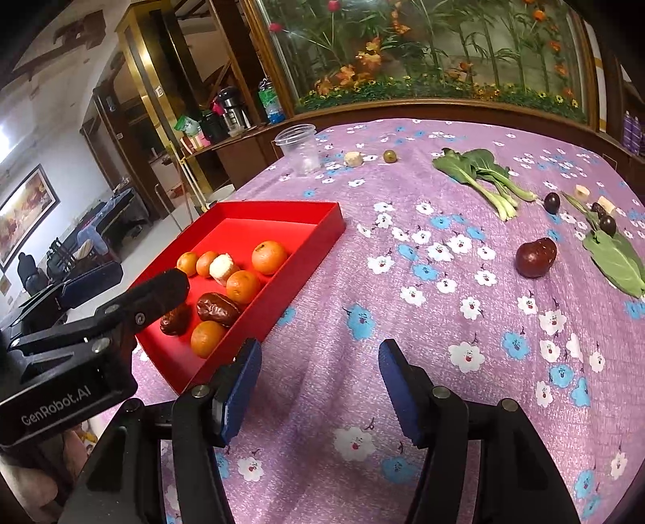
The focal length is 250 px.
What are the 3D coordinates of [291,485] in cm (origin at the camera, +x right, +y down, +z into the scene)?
(-1.7, 12.7, 11.1)

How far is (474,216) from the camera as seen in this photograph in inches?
8.96

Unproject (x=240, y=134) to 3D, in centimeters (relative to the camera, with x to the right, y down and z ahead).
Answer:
(-50.9, -94.2, 136.8)

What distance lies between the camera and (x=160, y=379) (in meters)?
0.195

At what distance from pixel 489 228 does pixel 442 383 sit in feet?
0.564

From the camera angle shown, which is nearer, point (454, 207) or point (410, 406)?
point (410, 406)

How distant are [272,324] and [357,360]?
79 mm

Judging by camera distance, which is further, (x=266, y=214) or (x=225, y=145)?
(x=225, y=145)

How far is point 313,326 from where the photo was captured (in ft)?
0.637

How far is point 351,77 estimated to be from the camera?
3.220 feet

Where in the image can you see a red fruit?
[536, 258]

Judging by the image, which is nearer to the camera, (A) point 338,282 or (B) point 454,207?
(A) point 338,282

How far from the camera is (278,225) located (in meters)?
0.319

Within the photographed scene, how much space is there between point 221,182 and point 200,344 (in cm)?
220.8

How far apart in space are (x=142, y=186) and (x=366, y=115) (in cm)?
325.5

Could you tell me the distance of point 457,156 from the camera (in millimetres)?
290

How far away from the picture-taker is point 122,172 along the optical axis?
280.4cm

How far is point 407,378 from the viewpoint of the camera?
0.082m

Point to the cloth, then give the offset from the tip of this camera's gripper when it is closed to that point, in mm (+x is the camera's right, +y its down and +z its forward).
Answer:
[323, 282], offset (3, -32, 96)
